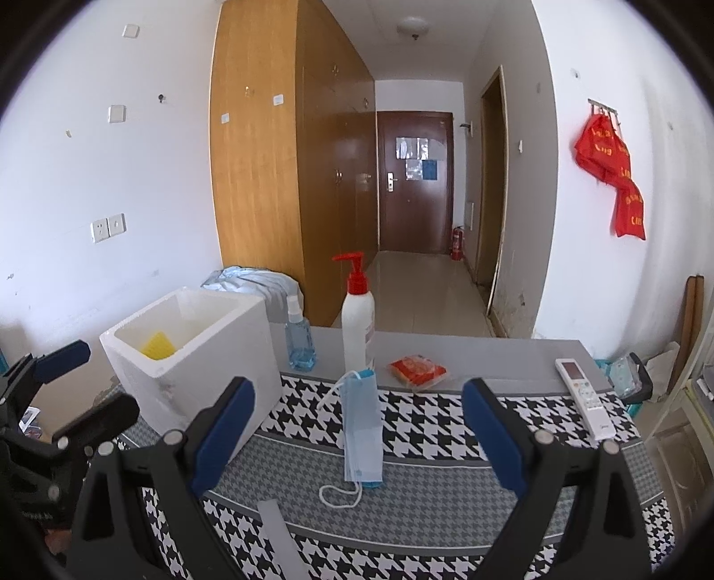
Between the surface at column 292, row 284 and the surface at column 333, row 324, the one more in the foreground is the surface at column 292, row 284.
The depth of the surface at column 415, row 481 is 0.25 m.
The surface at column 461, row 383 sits 0.39 m from the camera.
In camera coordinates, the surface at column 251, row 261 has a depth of 1.54 m.
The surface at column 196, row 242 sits 1.33 m from the camera.
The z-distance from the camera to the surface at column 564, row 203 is 0.91 m.
